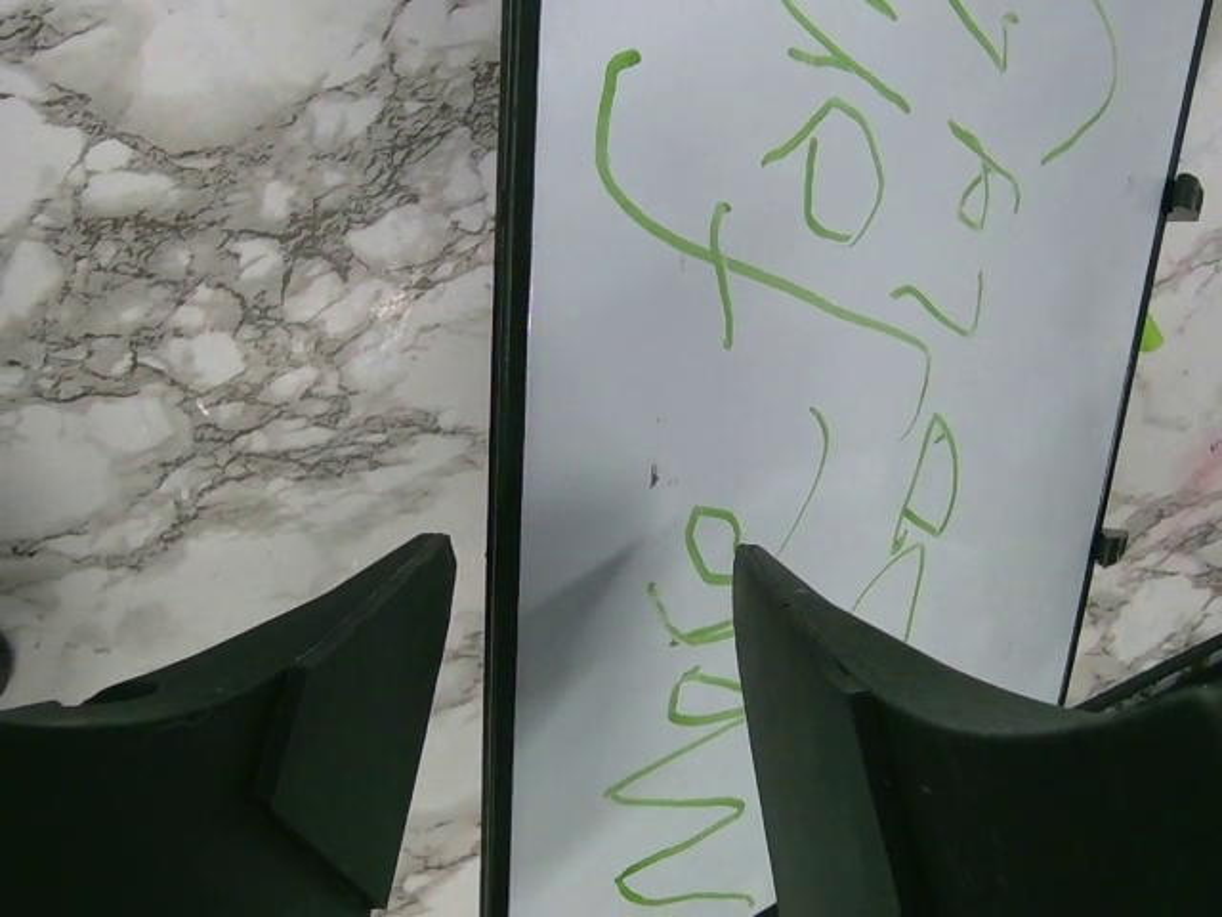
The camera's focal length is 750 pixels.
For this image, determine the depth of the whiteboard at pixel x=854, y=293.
around 20.5 centimeters
